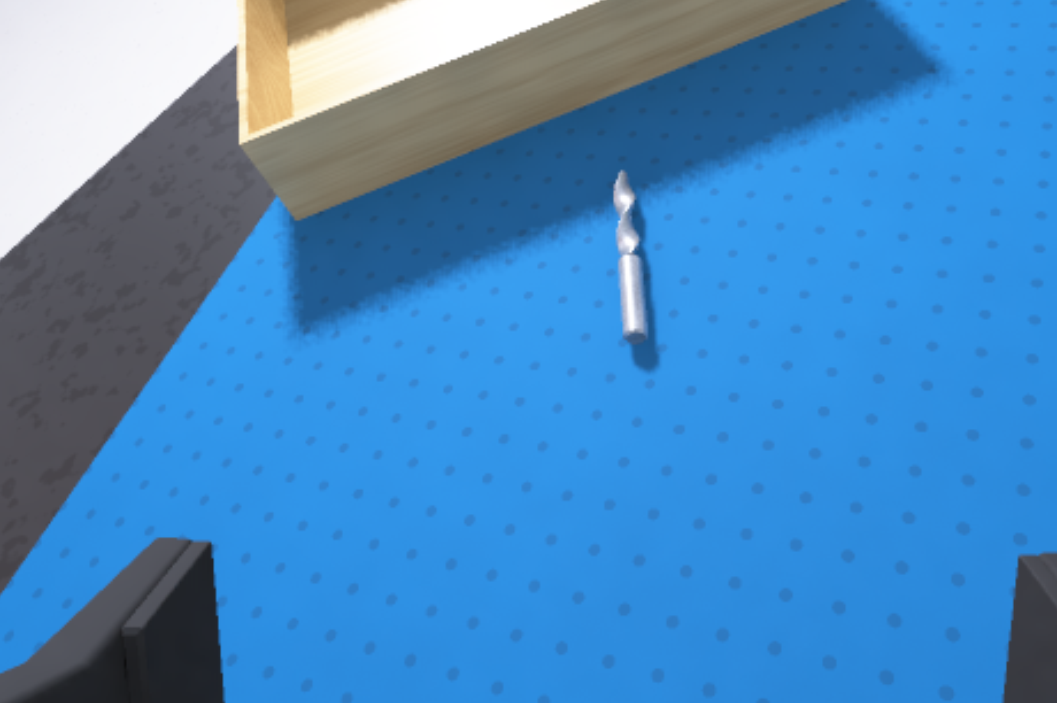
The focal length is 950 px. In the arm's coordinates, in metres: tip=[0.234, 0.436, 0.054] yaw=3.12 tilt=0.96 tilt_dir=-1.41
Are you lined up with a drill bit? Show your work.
Drill bit: pixel (630, 267)
Going straight down, the gripper lands: below the picture
Error right in the picture ≈ -0.031 m
Error up in the picture ≈ 0.167 m
Picture right, in the arm's axes = (cos(yaw), sin(yaw)) = (cos(3.12), sin(3.12)) = (-1.000, 0.022)
Picture up, in the arm's axes = (-sin(yaw), cos(yaw)) = (-0.022, -1.000)
Move = error right · picture right + error up · picture up = -0.031 · (-1.000, 0.022) + 0.167 · (-0.022, -1.000) = (0.027, -0.168) m
New position = tip + move = (0.234, 0.436) + (0.027, -0.168) = (0.261, 0.268) m
Distance to move = √(0.027² + (-0.168)²) = 0.170 m
Lined up (within 0.02 m)? 0.170 ≥ 0.02, so no
